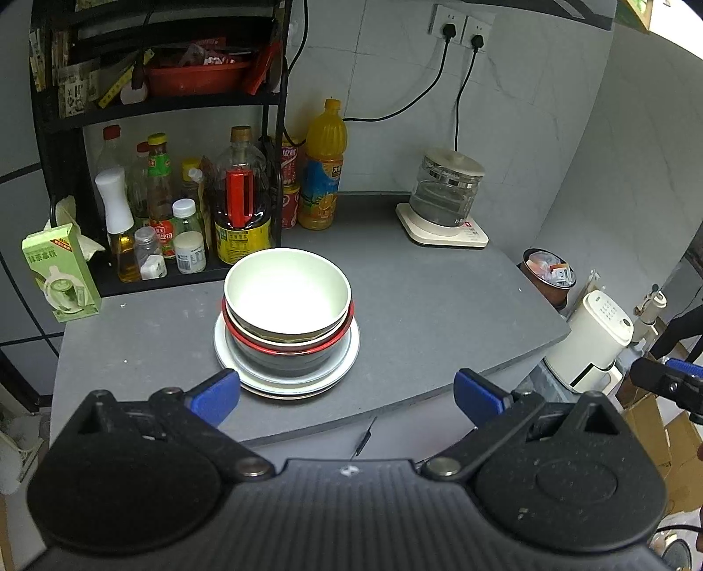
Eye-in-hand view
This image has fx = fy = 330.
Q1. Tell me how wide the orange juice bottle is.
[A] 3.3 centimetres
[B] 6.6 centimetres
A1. [B] 6.6 centimetres

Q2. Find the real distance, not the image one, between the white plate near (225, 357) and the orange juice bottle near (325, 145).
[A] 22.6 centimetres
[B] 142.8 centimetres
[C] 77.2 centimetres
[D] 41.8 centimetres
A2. [D] 41.8 centimetres

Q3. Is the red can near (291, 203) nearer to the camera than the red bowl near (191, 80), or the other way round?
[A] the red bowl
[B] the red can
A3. [A] the red bowl

